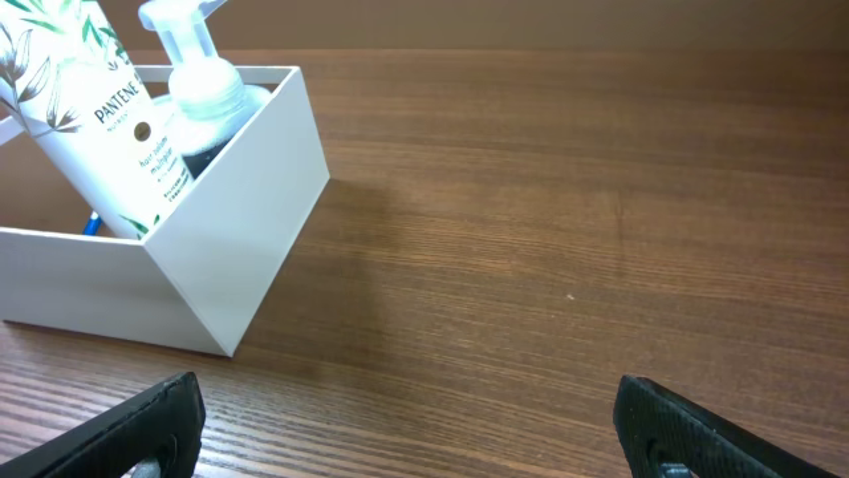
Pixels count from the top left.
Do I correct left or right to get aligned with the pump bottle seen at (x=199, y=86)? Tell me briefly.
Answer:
Left!
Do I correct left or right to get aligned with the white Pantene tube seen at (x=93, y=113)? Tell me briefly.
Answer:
Left!
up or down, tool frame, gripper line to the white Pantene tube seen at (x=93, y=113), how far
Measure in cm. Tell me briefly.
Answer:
Just 4.3 cm up.
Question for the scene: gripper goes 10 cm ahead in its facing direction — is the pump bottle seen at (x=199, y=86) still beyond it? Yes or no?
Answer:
yes
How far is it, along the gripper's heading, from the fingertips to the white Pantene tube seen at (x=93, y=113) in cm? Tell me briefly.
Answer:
About 12.0 cm along the axis.
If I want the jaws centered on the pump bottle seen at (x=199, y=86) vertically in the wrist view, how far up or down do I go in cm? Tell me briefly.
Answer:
4.7 cm up.
